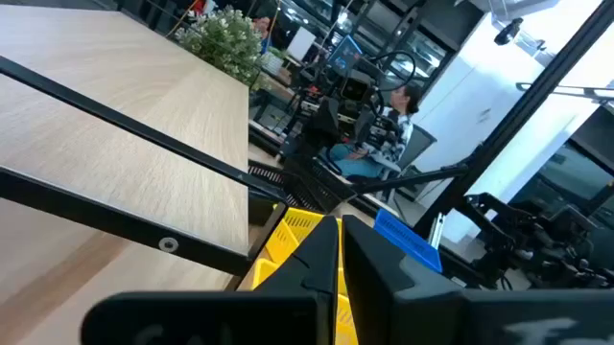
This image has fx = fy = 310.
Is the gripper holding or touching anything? The gripper doesn't appear to be holding anything.
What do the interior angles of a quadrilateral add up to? The interior angles of a quadrilateral add up to 360 degrees.
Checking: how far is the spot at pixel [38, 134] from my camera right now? It's about 5.1 inches away.
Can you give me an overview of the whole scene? The camera is tilted, looking past dark gripper parts at light wooden surfaces with black metal edges and some yellow plastic baskets. Behind them are a blue item, black mechanical equipment and a person sitting in a chair. Green foliage with pale flowers is near the top, and there are white panels and dark windows farther back.
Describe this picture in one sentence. A tilted view from a robot's wrist or gripper shows wooden boards in a black frame, yellow baskets, and a room with equipment and a seated person in the background.
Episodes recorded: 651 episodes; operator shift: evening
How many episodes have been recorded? 651 episodes
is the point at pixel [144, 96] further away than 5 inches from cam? Yes.
